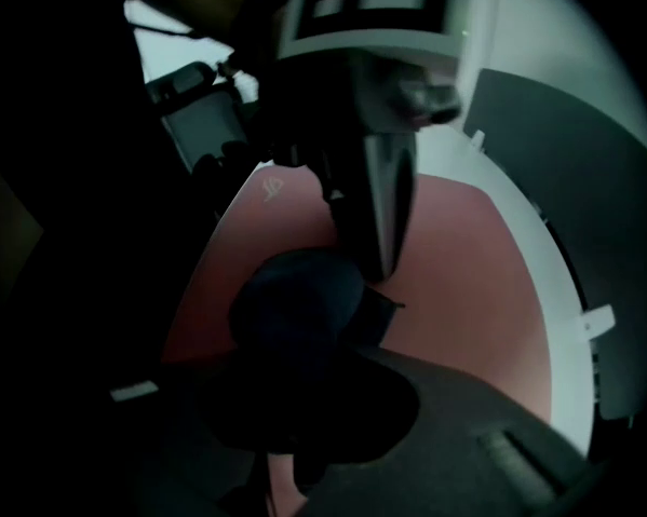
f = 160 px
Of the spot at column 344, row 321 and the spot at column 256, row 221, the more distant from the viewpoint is the spot at column 256, row 221.
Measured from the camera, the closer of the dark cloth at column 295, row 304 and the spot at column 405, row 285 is the dark cloth at column 295, row 304.
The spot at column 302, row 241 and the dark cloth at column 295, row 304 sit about 7.4cm from each other.
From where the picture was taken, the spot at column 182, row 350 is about 10.6cm away.
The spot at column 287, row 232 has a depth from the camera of 15.6cm.
